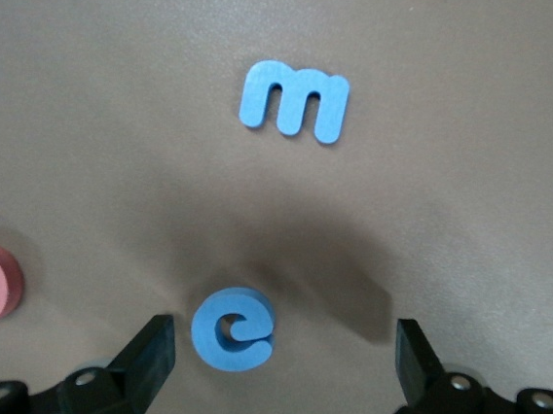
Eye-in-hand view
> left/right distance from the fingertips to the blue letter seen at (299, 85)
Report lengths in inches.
Probably 0.3 inches right.
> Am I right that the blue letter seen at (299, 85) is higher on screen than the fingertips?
Yes.
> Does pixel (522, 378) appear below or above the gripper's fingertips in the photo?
In the photo, pixel (522, 378) is below the gripper's fingertips.
